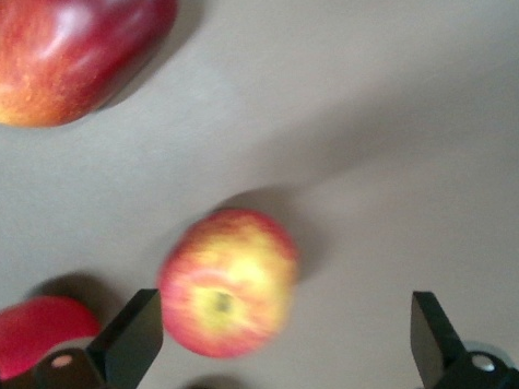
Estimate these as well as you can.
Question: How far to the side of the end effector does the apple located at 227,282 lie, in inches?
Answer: Maybe 1.2 in left.

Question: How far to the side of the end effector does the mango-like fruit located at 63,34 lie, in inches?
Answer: Maybe 3.9 in left.

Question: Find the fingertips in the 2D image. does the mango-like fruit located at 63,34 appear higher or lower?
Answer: In the 2D image, the mango-like fruit located at 63,34 appears higher than the fingertips.

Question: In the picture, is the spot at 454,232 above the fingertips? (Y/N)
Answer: Y.

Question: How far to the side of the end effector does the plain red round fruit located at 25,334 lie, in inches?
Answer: Maybe 5.7 in left.

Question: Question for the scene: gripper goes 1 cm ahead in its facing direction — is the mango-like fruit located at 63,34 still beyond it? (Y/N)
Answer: Y

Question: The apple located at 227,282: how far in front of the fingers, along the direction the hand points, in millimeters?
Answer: About 39 mm.

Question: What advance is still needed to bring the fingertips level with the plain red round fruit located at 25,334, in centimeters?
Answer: 5.8 cm more.

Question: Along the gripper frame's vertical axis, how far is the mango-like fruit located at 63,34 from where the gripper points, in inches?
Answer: It's 4.4 in up.

